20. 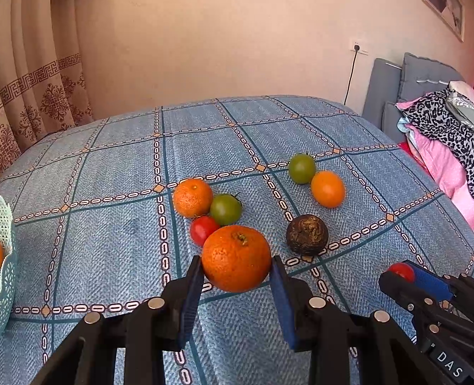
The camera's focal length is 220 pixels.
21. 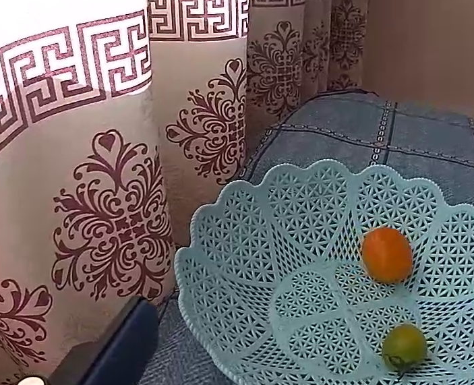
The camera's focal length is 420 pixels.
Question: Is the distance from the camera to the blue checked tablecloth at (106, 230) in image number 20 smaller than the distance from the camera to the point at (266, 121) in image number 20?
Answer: yep

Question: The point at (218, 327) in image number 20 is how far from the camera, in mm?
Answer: 138

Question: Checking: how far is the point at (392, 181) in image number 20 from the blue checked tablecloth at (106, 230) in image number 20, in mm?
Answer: 374

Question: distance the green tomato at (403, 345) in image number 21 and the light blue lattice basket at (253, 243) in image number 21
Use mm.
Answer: 130

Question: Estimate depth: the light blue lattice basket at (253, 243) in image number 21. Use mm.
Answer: 302

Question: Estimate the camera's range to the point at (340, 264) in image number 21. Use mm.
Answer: 306

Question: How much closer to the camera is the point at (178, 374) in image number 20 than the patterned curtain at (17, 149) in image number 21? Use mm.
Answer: 99

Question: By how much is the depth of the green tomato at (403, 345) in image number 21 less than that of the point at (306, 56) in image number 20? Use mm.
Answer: 777

